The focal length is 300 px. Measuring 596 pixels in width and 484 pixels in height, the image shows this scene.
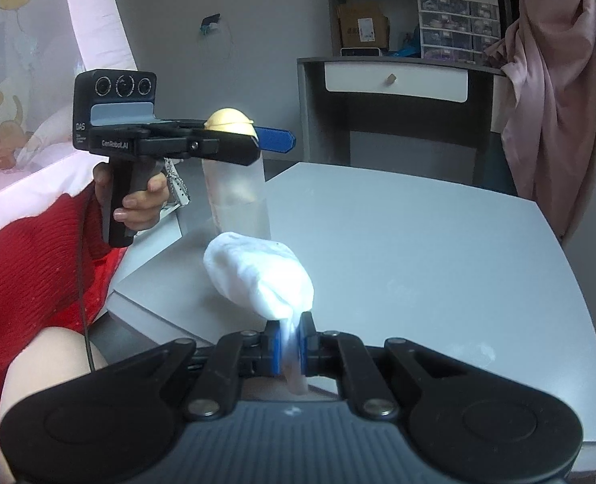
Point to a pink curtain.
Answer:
[556, 100]

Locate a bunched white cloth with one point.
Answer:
[259,277]

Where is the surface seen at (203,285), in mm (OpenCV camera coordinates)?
(-80, 36, 242)

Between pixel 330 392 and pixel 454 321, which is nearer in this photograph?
pixel 330 392

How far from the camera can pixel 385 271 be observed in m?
0.243

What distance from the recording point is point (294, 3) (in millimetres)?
1349

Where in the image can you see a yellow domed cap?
[229,120]

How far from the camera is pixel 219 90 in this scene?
191.0 centimetres

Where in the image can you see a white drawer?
(395, 82)

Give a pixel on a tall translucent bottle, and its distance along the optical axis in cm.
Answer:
(239, 192), 21.1 cm

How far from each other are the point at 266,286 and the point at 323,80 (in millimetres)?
1343

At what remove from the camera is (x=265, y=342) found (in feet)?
0.325

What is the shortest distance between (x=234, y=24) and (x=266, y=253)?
207.5cm

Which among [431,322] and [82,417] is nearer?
[82,417]

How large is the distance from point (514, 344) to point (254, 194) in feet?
0.718

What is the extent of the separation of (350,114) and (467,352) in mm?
1650

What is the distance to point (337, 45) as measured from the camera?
4.219 ft

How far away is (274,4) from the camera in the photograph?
4.582ft

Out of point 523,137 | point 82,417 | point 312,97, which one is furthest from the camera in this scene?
point 312,97

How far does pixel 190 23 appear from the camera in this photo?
5.430 feet

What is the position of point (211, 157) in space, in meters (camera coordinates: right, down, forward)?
(-0.056, -0.055, 0.183)

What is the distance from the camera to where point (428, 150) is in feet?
4.865
